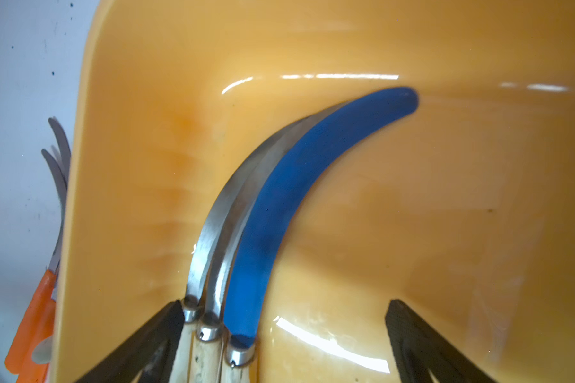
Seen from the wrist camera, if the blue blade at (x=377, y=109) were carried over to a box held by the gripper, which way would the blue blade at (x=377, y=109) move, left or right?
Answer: Left.
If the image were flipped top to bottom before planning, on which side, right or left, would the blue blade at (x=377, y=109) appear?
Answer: Right.
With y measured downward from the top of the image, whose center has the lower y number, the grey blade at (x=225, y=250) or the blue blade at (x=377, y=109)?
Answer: The blue blade.
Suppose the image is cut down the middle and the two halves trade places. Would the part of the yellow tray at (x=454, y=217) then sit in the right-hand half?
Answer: No.
